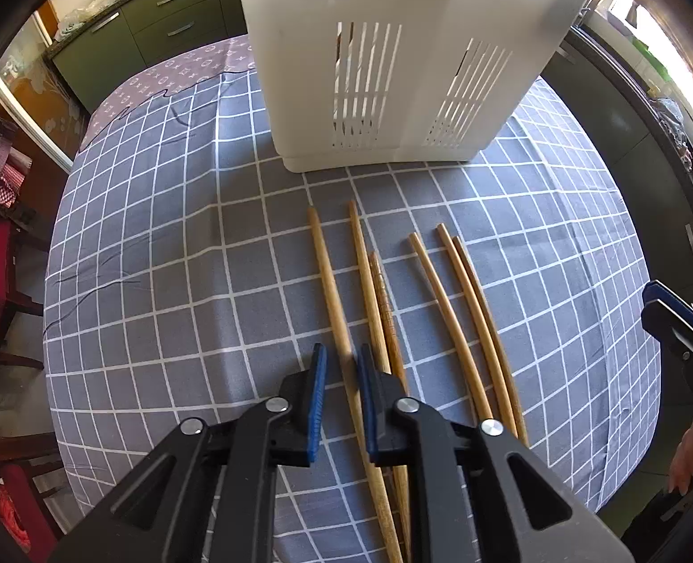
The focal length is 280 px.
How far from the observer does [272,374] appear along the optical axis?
4.94 inches

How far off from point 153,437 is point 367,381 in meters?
0.130

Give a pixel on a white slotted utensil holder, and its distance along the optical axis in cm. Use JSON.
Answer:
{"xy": [387, 74], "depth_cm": 9.0}

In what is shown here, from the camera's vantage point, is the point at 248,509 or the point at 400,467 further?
the point at 400,467

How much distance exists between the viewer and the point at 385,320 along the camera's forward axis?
0.135 meters

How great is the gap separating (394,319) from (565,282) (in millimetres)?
133

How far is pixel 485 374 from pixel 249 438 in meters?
0.124

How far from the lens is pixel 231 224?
14.4cm

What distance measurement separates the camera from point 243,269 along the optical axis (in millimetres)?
138

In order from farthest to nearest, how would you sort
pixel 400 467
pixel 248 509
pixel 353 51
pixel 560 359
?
pixel 560 359 > pixel 400 467 > pixel 353 51 > pixel 248 509

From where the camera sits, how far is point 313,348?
130mm

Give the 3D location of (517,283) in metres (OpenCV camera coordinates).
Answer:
(0.106, 0.001, 0.146)

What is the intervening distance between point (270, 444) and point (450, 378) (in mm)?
100

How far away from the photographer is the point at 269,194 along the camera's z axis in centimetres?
15.0

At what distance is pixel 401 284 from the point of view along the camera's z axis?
14.1 centimetres

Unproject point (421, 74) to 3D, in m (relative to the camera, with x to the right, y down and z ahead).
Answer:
(0.033, -0.089, 0.090)

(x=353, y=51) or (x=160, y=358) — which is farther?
(x=160, y=358)

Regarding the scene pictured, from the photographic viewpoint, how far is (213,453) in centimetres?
6.1
